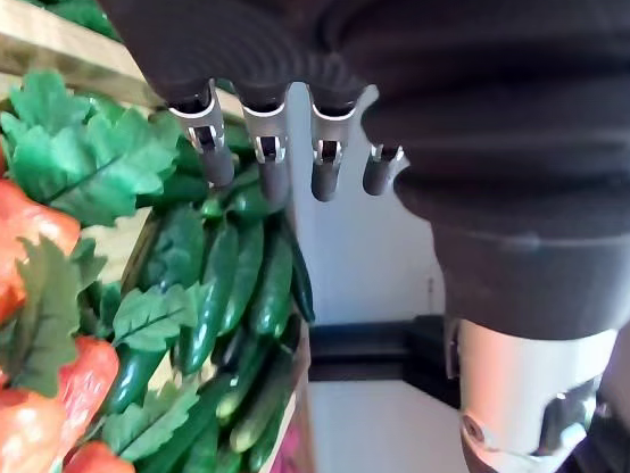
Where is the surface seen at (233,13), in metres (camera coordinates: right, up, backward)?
(-0.014, 0.040, -0.064)

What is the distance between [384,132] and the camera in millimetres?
64

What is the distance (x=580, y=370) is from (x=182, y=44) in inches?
4.26

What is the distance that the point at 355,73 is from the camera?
0.068m

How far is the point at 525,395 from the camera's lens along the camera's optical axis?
76mm

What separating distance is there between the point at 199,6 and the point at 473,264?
69mm

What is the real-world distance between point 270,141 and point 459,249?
109mm

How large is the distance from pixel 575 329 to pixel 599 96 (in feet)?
0.143

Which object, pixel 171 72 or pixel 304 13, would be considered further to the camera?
pixel 171 72

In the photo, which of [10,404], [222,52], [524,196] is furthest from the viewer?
[10,404]

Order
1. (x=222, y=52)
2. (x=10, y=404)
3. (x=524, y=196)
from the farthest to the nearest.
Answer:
1. (x=10, y=404)
2. (x=222, y=52)
3. (x=524, y=196)

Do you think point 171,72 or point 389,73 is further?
point 171,72

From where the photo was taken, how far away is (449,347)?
0.097m

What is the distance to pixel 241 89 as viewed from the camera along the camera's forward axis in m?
0.111

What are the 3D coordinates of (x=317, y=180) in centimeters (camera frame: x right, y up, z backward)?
(0.2, 3.0, -18.7)

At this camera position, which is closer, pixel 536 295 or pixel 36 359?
pixel 536 295

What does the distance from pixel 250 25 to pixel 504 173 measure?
0.053 metres

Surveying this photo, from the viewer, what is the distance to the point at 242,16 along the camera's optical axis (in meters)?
0.064

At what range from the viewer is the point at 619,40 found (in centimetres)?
3.9

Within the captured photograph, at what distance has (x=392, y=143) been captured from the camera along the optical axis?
65 millimetres

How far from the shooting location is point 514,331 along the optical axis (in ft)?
0.224

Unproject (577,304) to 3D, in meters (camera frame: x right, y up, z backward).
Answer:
(0.048, -0.012, -0.059)

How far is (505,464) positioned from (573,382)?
4.0 centimetres
